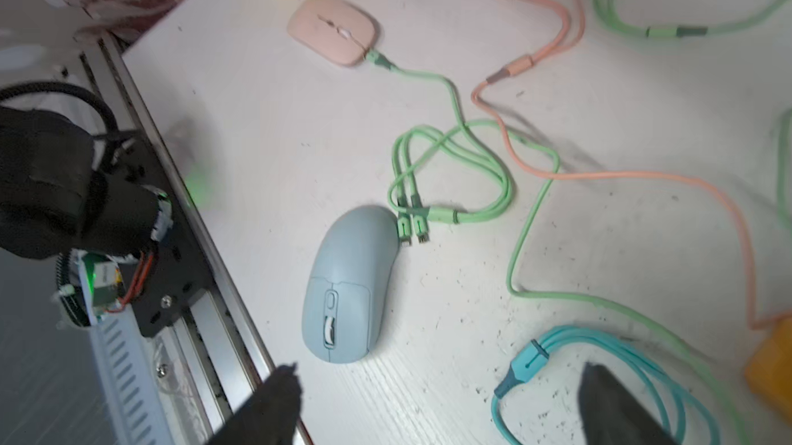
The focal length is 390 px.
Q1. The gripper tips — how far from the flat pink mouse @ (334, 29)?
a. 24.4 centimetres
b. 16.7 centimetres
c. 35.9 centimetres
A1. c. 35.9 centimetres

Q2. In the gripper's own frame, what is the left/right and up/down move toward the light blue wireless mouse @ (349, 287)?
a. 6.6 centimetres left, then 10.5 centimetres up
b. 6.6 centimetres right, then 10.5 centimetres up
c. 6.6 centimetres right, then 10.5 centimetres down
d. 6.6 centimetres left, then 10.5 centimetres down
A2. d. 6.6 centimetres left, then 10.5 centimetres down

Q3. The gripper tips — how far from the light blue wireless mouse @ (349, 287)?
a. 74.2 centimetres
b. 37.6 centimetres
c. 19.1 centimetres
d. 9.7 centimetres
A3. c. 19.1 centimetres

